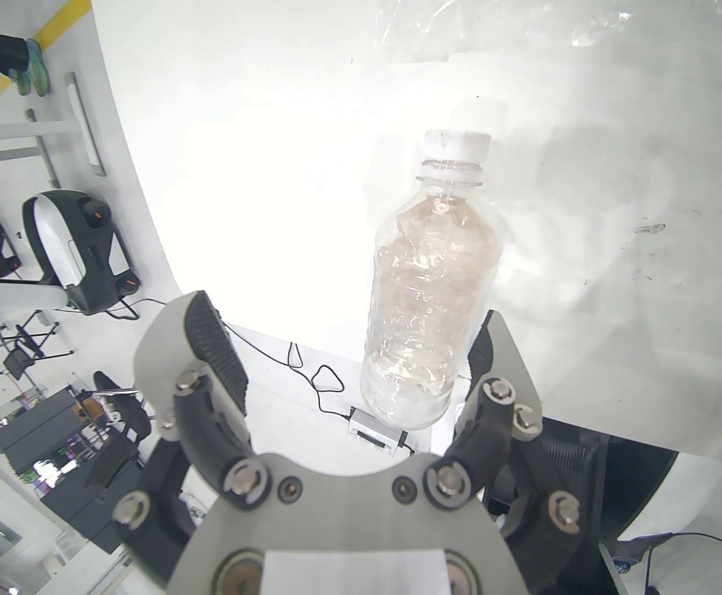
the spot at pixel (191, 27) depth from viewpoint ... 18.0 centimetres
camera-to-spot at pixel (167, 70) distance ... 20.6 centimetres
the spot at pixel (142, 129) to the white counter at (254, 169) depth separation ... 3.3 centimetres
